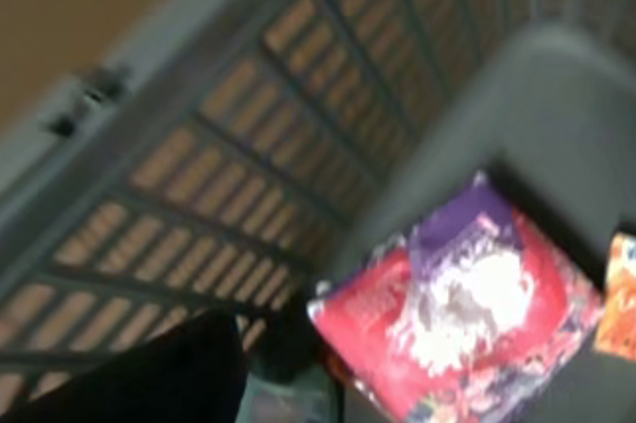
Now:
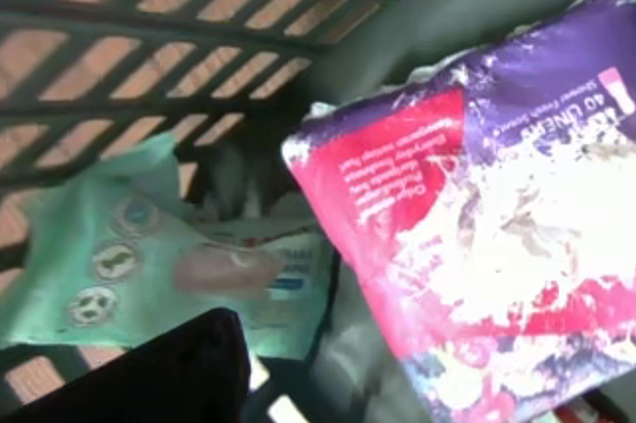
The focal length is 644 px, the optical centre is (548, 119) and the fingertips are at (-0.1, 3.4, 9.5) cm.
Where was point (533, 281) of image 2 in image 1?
[470, 339]
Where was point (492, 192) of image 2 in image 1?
[434, 294]
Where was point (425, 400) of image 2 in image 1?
out of view
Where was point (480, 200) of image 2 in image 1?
[428, 299]
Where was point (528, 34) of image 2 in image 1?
[432, 213]
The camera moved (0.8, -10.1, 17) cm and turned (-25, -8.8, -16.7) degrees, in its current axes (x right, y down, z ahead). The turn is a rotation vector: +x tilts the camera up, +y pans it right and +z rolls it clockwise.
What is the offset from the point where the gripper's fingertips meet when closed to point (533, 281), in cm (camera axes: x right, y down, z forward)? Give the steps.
In image 1: (470, 339)
Lens distortion: small
Without the rotation = (470, 339) rotated by (25, 8.8, 16.7) degrees = (554, 37)
Disparity in y = 37 - 281 = -244 px
Pixels from centre = 37 - 119 = -82 px
Depth = (focal length * move down - pixels from centre * move ahead) / disparity = (644 * (-10.1) - (-82) * 17) / (-244) = (-6504.4 - (-1394)) / (-244) = -5110.4 / (-244) = 20.9 cm
Right of the camera = (x - centre x) * depth / focal length = (533 - 548) * 20.9 / 644 = -0.5 cm
Down from the camera = (y - centre y) * depth / focal length = (281 - 119) * 20.9 / 644 = 5.3 cm
Offset = (right, down, depth) - fingertips = (-0.5, 5.3, 20.9) - (-0.1, 3.4, 9.5) = (-0.4, 1.9, 11.4) cm
Would closing now pinch that exact spot? no
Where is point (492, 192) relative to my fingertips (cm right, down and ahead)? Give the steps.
In image 1: (434, 294)
Lens distortion: small
Without the rotation = (434, 294) rotated by (25, 8.8, 16.7) degrees = (532, -14)
Disparity in y = -14 - 192 = -206 px
Pixels from centre = -14 - 119 = -133 px
Depth = (focal length * move down - pixels from centre * move ahead) / disparity = (644 * (-10.1) - (-133) * 17) / (-206) = (-6504.4 - (-2261)) / (-206) = -4243.4 / (-206) = 20.6 cm
Right of the camera = (x - centre x) * depth / focal length = (492 - 548) * 20.6 / 644 = -1.8 cm
Down from the camera = (y - centre y) * depth / focal length = (192 - 119) * 20.6 / 644 = 2.3 cm
Offset = (right, down, depth) - fingertips = (-1.8, 2.3, 20.6) - (-0.1, 3.4, 9.5) = (-1.7, -1.1, 11.1) cm
Would closing now pinch that exact spot? no
